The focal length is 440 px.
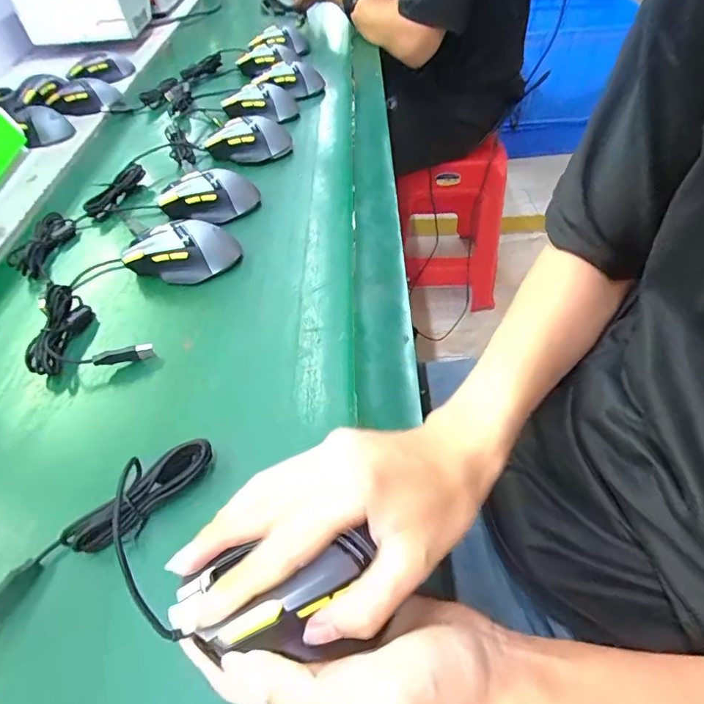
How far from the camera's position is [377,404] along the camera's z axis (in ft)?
1.152

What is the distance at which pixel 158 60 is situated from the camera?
35.79 inches

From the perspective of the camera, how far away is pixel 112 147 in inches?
26.33

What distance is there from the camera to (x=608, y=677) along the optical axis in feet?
0.689

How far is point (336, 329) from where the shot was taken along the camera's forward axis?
1.337ft

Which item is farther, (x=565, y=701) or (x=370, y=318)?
(x=370, y=318)

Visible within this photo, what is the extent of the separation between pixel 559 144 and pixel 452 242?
75.4 centimetres

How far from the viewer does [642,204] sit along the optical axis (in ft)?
0.940

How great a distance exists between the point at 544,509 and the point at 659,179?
0.749 feet

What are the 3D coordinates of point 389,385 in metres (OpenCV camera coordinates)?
(0.031, 0.027, 0.361)

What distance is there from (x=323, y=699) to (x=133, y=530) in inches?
7.28

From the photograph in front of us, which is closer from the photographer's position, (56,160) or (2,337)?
(2,337)

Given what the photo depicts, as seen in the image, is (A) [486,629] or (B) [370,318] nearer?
(A) [486,629]

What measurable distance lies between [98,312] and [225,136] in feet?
0.985

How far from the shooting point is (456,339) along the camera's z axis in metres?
1.361

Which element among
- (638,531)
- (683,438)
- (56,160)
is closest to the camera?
(683,438)

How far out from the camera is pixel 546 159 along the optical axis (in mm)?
1921

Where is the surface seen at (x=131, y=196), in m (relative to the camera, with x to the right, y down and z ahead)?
(-0.272, -0.192, 0.549)

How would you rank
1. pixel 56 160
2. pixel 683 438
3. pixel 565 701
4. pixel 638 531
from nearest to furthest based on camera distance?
1. pixel 565 701
2. pixel 683 438
3. pixel 638 531
4. pixel 56 160

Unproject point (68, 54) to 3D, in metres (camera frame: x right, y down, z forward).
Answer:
(-0.572, -0.600, 0.898)

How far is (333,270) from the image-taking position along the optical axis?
1.528ft

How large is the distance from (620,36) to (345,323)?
220.0 cm

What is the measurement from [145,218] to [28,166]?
0.230m
